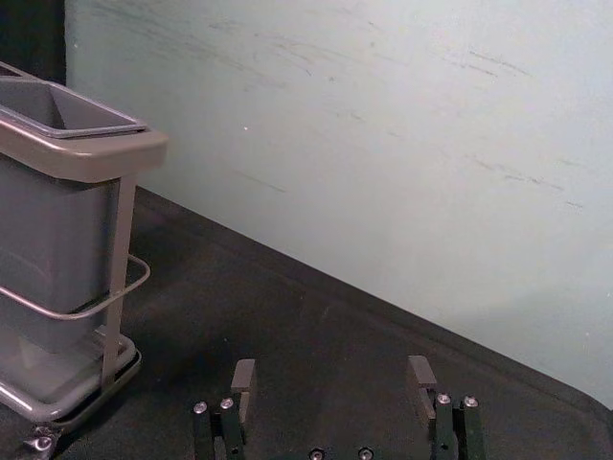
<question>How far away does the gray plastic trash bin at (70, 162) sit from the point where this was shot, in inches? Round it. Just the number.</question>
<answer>5</answer>
